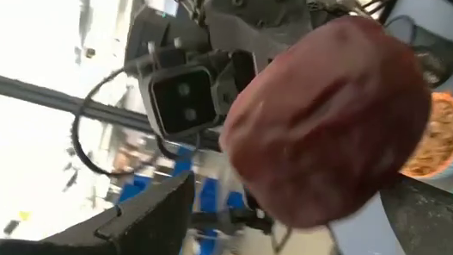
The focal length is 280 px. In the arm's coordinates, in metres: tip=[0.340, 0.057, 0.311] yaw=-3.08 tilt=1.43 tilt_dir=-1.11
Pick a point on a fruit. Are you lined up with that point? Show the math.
Fruit: pixel (327, 124)
Going straight down, the gripper lands: right of the image
Offset right in the image ≈ 0.033 m, after correcting for the viewing angle (in raw pixels, the point is left of the landing spot)
Offset up in the image ≈ -0.001 m
Image right, in the arm's axes = (cos(yaw), sin(yaw)) = (cos(-3.08), sin(-3.08)) = (-0.998, -0.062)
Image up, in the arm's axes = (-sin(yaw), cos(yaw)) = (0.062, -0.998)
Move = offset right · image right + offset up · image up = 0.033 · (-0.998, -0.062) + (-0.001) · (0.062, -0.998) = (-0.033, -0.001) m
Target = tip + move = (0.340, 0.057) + (-0.033, -0.001) = (0.307, 0.056) m
Length of the move = √((-0.033)² + (-0.001)²) = 0.033 m
Lined up (within 0.02 m)? 0.033 ≥ 0.02, so no
